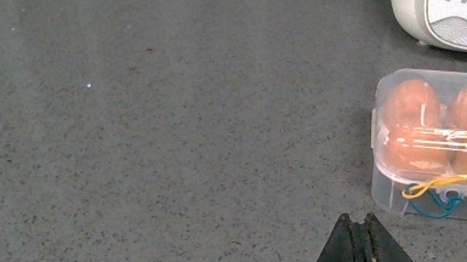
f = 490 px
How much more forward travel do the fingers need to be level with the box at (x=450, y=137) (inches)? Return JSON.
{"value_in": 7.2}
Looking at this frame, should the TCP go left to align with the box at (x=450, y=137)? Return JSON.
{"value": false}
